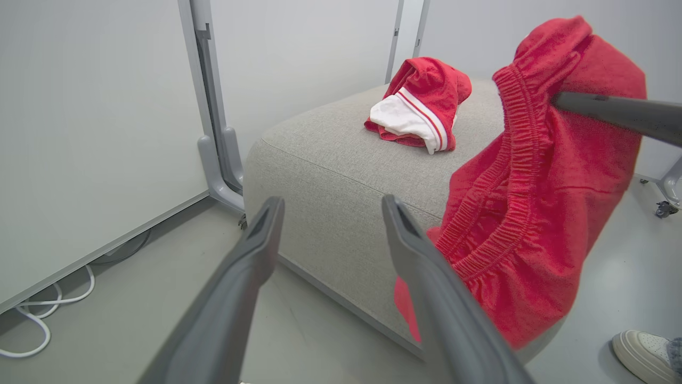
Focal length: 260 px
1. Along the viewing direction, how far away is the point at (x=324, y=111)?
56.8 cm
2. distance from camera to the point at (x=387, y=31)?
128.8 cm
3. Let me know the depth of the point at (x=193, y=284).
58.9 cm
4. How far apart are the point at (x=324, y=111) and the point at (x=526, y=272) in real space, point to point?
47.8 cm
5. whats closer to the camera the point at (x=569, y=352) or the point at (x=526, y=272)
the point at (x=526, y=272)
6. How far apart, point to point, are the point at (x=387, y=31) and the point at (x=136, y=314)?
145.0 cm
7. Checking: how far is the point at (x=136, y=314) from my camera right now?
51.9 cm
